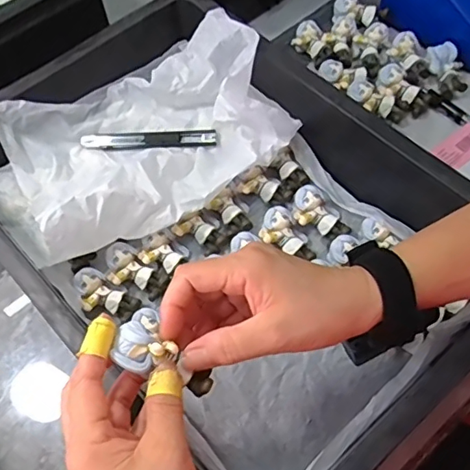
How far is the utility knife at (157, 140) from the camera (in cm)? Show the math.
Opposite edges: (80, 144), (218, 138)
Physical size across the line of sight ≈ 13.8 cm
Size in pixels = √((218 − 80)² + (144 − 138)²) = 138 px
Focal length ≈ 510 px
Depth = focal length × physical size ÷ size in pixels = 510 × 13.8 ÷ 138 = 51.0 cm
